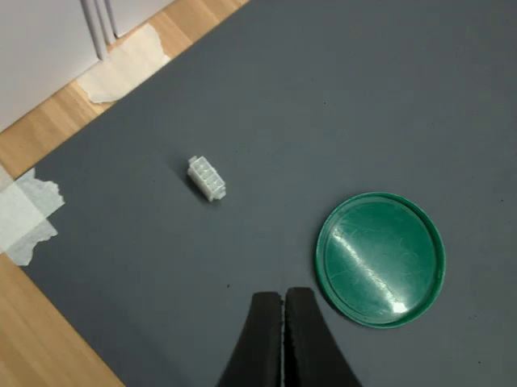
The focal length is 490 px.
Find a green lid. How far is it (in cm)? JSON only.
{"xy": [380, 256], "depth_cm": 31.9}
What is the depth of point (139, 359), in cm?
29.1
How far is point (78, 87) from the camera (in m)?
0.321
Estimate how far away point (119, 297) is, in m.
0.297
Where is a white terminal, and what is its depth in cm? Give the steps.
Location: (208, 178)
Opposite edges: (190, 158), (222, 198)
Size in pixels = sqrt((222 - 190)^2 + (198 - 158)^2) = 51 px
Real size ≈ 3.2 cm
Depth = focal length * real size / size in pixels = 490 * 3.2 / 51 = 30.7 cm
